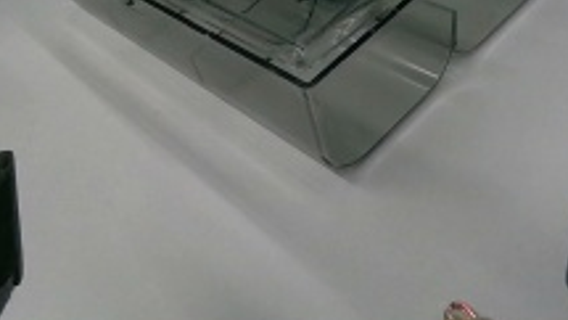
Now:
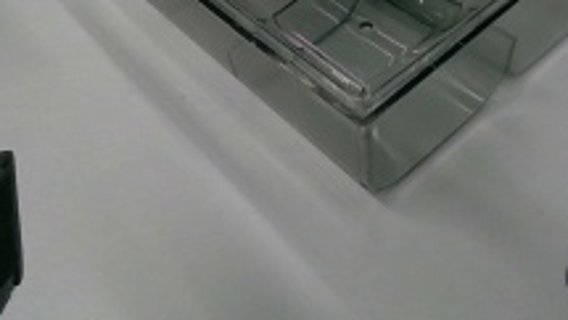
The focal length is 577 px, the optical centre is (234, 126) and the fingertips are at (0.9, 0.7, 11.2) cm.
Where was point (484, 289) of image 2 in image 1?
[453, 247]
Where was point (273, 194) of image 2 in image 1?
[244, 186]
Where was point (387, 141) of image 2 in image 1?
[341, 113]
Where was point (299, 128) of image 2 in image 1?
[264, 121]
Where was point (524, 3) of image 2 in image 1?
out of view
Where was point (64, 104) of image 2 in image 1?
[45, 132]
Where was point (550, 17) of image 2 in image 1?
out of view
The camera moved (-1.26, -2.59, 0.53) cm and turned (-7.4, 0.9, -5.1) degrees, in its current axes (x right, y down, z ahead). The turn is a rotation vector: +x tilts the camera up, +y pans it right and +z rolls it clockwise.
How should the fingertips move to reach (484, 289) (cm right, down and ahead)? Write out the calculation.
In image 1: (453, 247)
Lens distortion: small
Without the rotation = (453, 247) rotated by (7.4, -0.9, 5.1) degrees = (430, 188)
Disparity in y = 188 - 289 = -101 px
Pixels from centre = 188 - 126 = 62 px
Depth = (focal length * move down - pixels from centre * move ahead) / disparity = (577 * (-2.59) - 62 * 0.53) / (-101) = (-1494.43 - 32.86) / (-101) = -1527.29 / (-101) = 15.1 cm
Right of the camera = (x - centre x) * depth / focal length = (484 - 234) * 15.1 / 577 = 6.5 cm
Down from the camera = (y - centre y) * depth / focal length = (289 - 126) * 15.1 / 577 = 4.3 cm
From the fingertips = (right, down, depth) - fingertips = (6.5, 4.3, 15.1) - (0.9, 0.7, 11.2) = (5.6, 3.6, 3.9) cm
Would the fingertips close on that exact spot? no
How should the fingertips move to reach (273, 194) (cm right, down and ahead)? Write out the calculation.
In image 1: (244, 186)
Lens distortion: small
Without the rotation = (244, 186) rotated by (7.4, -0.9, 5.1) degrees = (233, 112)
Disparity in y = 112 - 194 = -82 px
Pixels from centre = 112 - 126 = -14 px
Depth = (focal length * move down - pixels from centre * move ahead) / disparity = (577 * (-2.59) - (-14) * 0.53) / (-82) = (-1494.43 - (-7.42)) / (-82) = -1487.01 / (-82) = 18.1 cm
Right of the camera = (x - centre x) * depth / focal length = (273 - 234) * 18.1 / 577 = 1.2 cm
Down from the camera = (y - centre y) * depth / focal length = (194 - 126) * 18.1 / 577 = 2.1 cm
From the fingertips = (right, down, depth) - fingertips = (1.2, 2.1, 18.1) - (0.9, 0.7, 11.2) = (0.3, 1.4, 6.9) cm
Would the fingertips close on that exact spot? no
